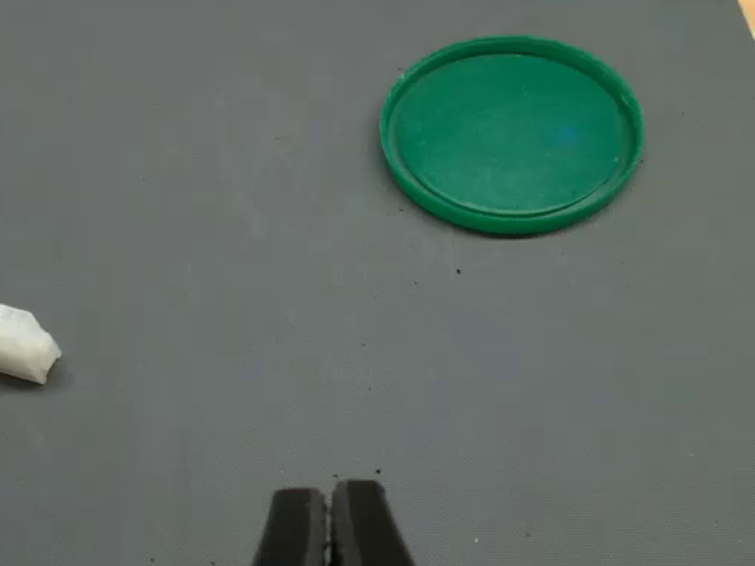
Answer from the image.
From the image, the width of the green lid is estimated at 8.7 cm.
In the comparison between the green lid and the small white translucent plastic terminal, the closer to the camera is the small white translucent plastic terminal.
